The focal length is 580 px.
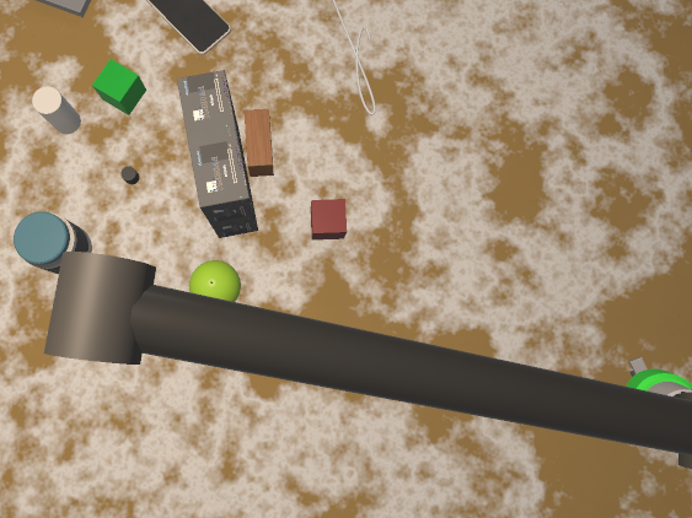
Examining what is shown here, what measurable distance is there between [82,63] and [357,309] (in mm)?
589

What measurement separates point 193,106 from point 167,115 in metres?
0.213

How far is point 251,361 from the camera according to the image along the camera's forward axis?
0.345 metres

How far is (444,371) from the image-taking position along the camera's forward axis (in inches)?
15.04

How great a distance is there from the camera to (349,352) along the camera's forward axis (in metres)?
0.362

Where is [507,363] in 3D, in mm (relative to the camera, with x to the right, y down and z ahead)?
(111, 73, 410)

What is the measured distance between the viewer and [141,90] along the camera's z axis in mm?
898

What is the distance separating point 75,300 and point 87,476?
0.622m

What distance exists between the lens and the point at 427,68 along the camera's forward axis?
961 mm

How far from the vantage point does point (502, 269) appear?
0.916m

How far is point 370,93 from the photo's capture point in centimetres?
94.1

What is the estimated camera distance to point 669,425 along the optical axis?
438 millimetres

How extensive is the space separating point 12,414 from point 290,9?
30.09 inches

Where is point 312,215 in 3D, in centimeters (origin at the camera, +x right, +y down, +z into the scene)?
(-5.0, -6.4, 85.2)

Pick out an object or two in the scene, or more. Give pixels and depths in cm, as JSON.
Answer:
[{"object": "block", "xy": [258, 143], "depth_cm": 86.1}, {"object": "cylinder", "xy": [55, 109], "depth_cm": 81.4}, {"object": "jar", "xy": [48, 239], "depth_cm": 76.3}]
